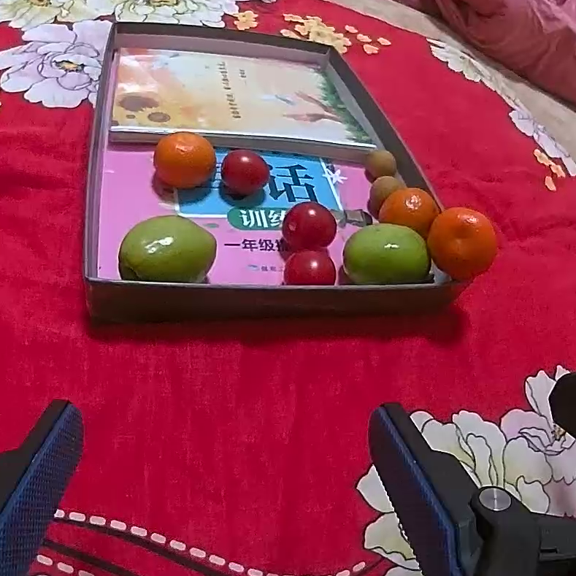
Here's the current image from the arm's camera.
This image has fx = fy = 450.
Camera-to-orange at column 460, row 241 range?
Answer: It's roughly 22.4 cm from the lens.
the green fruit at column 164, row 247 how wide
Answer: It's about 3.3 cm across.
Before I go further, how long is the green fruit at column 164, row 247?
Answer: Best guess, 4.7 cm.
